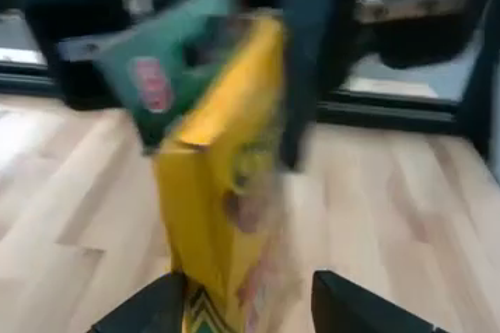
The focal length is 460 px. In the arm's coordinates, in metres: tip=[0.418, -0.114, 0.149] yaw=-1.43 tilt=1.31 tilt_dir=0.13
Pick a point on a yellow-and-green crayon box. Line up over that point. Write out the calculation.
Yellow-and-green crayon box: at (214, 230)
Going straight down, the gripper lands at: (250, 287)
Error right in the picture ~ -0.009 m
Error up in the picture ~ -0.003 m
Picture right, in the arm's axes = (cos(yaw), sin(yaw)) = (cos(-1.43), sin(-1.43)) = (0.140, -0.990)
Picture up, in the arm's axes = (-sin(yaw), cos(yaw)) = (0.990, 0.140)
Move = error right * picture right + error up * picture up = -0.009 * (0.140, -0.990) + (-0.003) * (0.990, 0.140) = (-0.004, 0.008) m
Goal = tip + move = (0.418, -0.114) + (-0.004, 0.008) = (0.414, -0.106) m
Distance to move = sqrt((-0.004)**2 + 0.008**2) = 0.009 m
Already lined up (within 0.02 m)? 0.009 < 0.02, so yes
